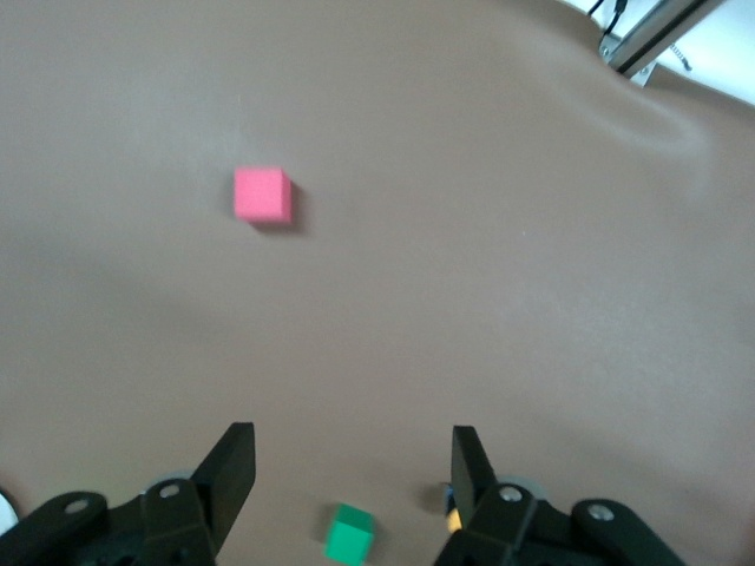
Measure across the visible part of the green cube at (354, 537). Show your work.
Actual size ≈ 5.4 cm
Edge pixels: (330, 528), (370, 543)
Size in the image = √((370 − 330)² + (543 − 528)²) = 43 px
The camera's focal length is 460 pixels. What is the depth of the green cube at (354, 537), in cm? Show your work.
Depth = focal length × actual size / size in the image = 460 × 5.4 / 43 = 57.8 cm
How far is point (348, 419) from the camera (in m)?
0.628
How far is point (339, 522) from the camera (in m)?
0.582
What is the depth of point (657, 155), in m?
0.624
